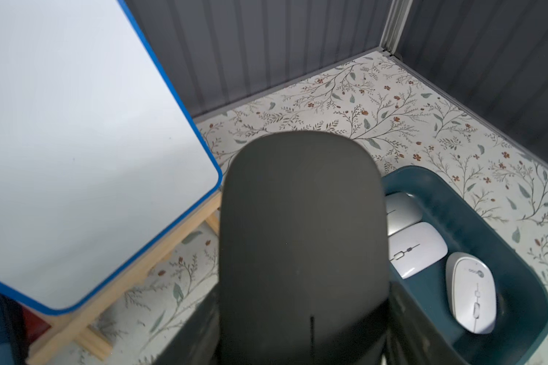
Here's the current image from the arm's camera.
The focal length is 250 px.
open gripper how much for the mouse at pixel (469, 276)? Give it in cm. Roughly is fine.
approximately 6 centimeters
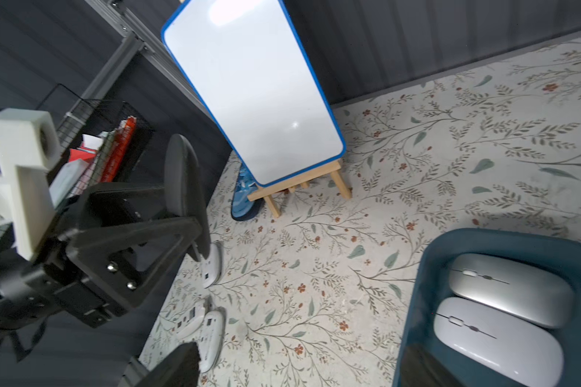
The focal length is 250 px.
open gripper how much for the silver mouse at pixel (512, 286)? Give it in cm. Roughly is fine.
approximately 5 centimeters
